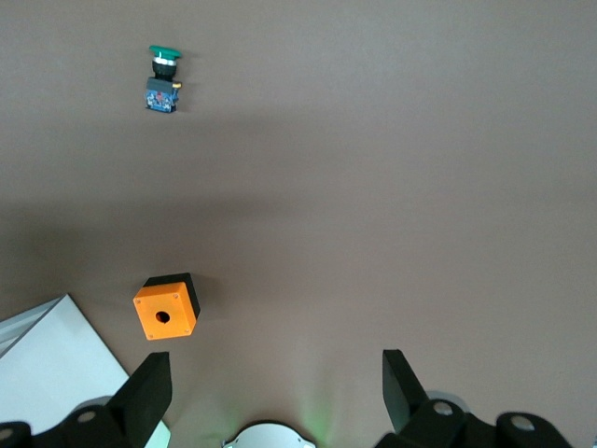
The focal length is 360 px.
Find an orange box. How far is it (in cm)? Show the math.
Location: (166, 303)
Edge pixels: (136, 311), (198, 302)
Size in the image = √((198 − 136)² + (311 − 302)²) = 63 px
True size ≈ 9.6 cm
Depth = focal length × true size / size in the image = 360 × 9.6 / 63 = 54.9 cm
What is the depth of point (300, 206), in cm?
55.8
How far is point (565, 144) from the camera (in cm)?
52.9
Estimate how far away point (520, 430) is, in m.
0.092
